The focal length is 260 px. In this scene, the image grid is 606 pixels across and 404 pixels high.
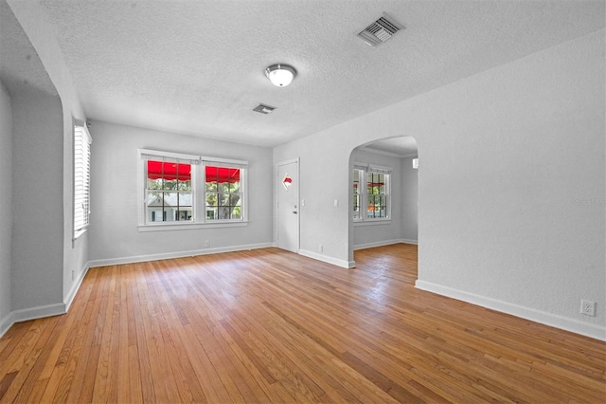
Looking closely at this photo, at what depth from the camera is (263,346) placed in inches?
83.6

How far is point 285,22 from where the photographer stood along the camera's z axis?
2.18m

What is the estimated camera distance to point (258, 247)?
263 inches

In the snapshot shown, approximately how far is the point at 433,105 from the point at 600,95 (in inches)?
59.2

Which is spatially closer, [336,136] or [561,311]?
[561,311]

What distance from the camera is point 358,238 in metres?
6.82

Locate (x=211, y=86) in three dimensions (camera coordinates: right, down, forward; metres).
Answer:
(-1.20, -1.51, 3.36)

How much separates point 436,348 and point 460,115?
104 inches

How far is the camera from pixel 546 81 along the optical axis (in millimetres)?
2559

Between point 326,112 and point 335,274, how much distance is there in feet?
8.86

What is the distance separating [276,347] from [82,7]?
310 centimetres

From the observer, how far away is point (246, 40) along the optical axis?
2.41 metres

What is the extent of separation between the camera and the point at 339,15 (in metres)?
2.10

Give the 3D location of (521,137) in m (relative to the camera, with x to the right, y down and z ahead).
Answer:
(2.31, -0.68, 2.71)

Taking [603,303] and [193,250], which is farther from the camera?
[193,250]

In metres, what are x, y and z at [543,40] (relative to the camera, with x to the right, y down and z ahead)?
(2.26, -1.51, 2.41)

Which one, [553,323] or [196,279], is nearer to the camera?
[553,323]

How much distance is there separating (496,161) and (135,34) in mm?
3873

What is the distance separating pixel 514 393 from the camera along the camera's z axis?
5.27ft

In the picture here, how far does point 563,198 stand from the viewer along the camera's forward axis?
2.46 m

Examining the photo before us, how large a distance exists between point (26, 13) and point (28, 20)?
0.14 ft

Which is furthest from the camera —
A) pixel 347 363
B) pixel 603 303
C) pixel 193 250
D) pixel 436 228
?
pixel 193 250

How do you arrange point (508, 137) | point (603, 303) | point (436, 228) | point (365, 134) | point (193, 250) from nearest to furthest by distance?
point (603, 303) < point (508, 137) < point (436, 228) < point (365, 134) < point (193, 250)
